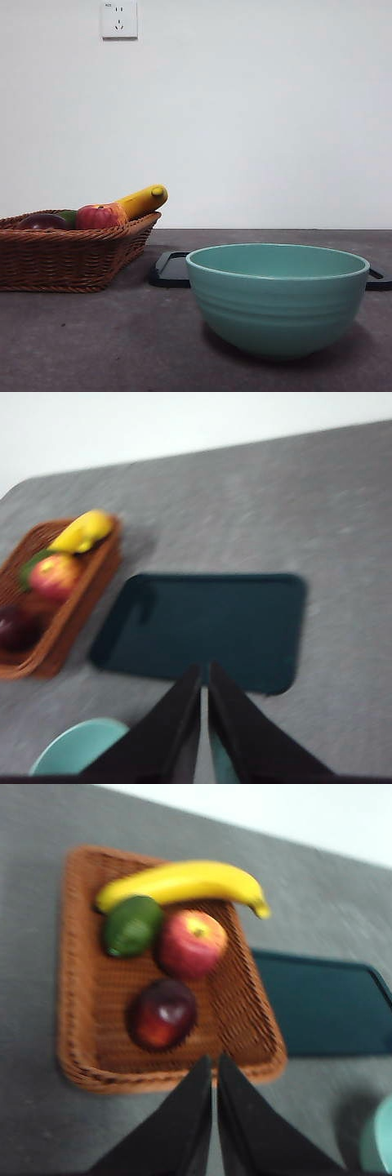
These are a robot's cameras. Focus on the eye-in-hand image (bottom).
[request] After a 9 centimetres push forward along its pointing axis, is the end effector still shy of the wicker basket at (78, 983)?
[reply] yep
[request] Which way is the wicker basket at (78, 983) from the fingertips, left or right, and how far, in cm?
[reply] left: 11.5 centimetres
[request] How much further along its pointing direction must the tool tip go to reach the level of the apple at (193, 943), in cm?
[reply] 26.3 centimetres
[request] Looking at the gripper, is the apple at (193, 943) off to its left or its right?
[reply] left
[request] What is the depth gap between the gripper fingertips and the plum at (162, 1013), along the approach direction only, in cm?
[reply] 18.8 centimetres
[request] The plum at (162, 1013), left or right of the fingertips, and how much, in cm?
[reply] left: 4.6 centimetres
